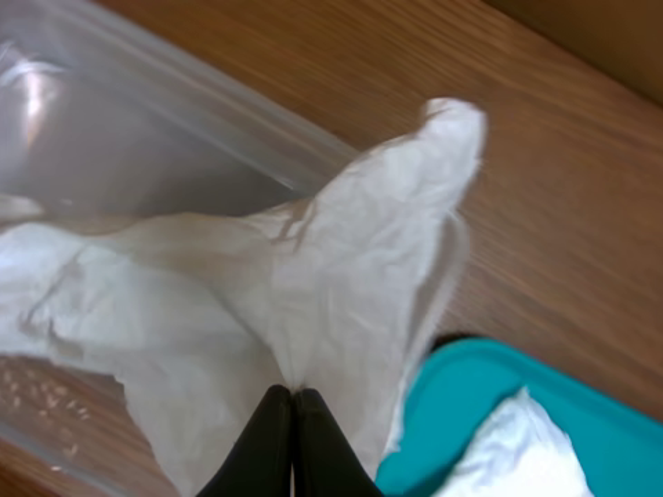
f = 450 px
What distance separates pixel column 129, row 127 from the camera?
a) 11.5 in
b) 22.3 in
Answer: a
Judging by depth only, is pixel column 256, row 442 nearer to the viewer than pixel column 633, row 348?
a) No
b) Yes
Answer: b
Give me the depth of pixel column 363, row 126.
a) 7.1 in
b) 12.3 in
Answer: b
What's the z-distance of pixel column 562, row 318 from the camera?
a) 12.8 in
b) 3.3 in
c) 6.5 in
d) 25.1 in
Answer: a
